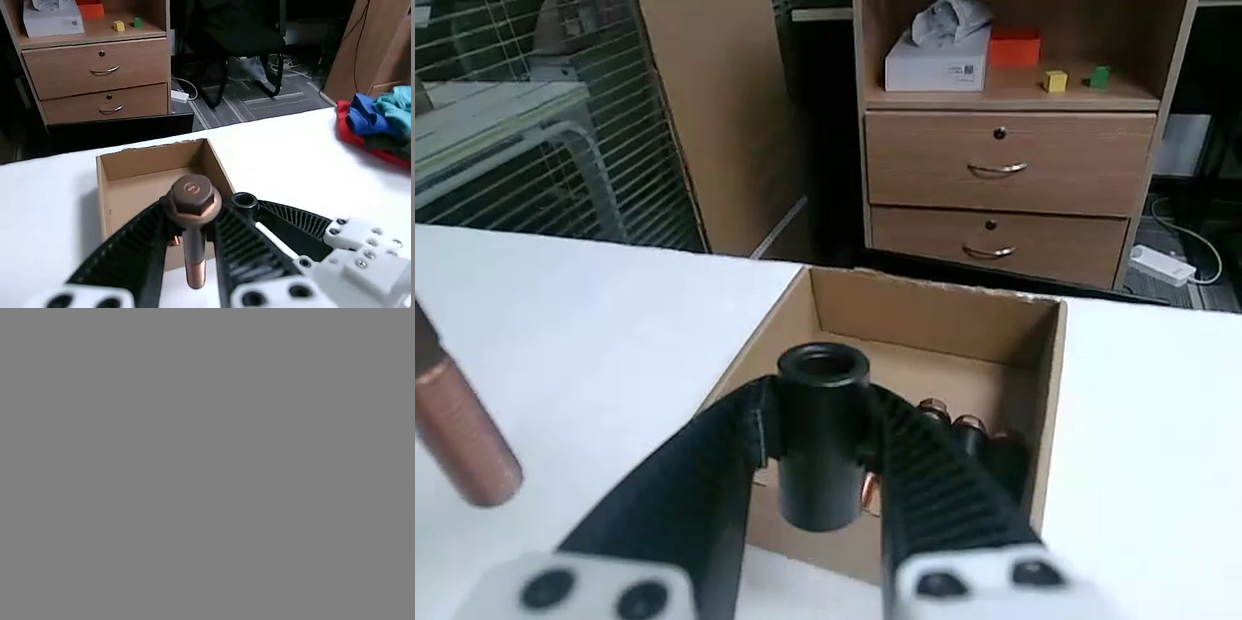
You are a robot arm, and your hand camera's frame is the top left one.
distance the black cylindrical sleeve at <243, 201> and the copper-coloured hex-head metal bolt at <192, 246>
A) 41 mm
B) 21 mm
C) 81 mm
C
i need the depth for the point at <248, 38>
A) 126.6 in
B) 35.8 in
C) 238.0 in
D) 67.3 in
D
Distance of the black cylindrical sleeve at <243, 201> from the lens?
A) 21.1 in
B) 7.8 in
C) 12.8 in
B
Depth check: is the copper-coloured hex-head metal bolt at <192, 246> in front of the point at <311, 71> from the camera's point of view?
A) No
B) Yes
B
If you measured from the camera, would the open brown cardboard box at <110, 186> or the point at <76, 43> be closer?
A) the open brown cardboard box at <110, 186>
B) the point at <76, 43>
A
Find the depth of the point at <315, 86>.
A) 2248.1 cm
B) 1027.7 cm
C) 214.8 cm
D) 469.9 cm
C
